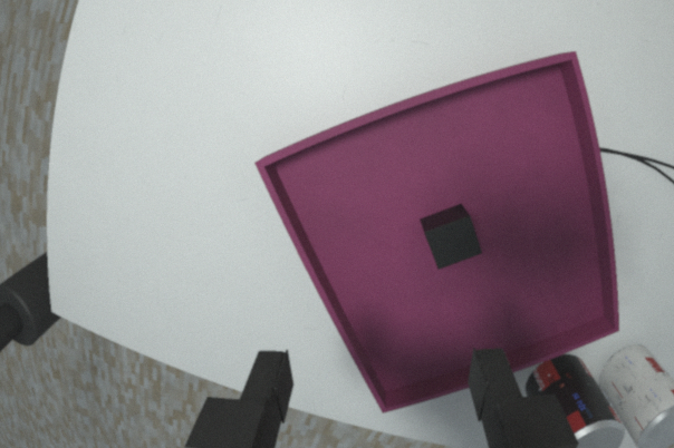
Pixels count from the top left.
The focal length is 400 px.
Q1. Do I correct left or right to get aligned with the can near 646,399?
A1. Right.

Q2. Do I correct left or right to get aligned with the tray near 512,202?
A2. Right.

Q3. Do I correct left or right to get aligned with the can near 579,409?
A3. Right.

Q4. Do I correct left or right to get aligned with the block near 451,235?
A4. Right.

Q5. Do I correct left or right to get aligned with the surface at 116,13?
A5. Left.

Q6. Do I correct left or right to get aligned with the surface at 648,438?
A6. Right.

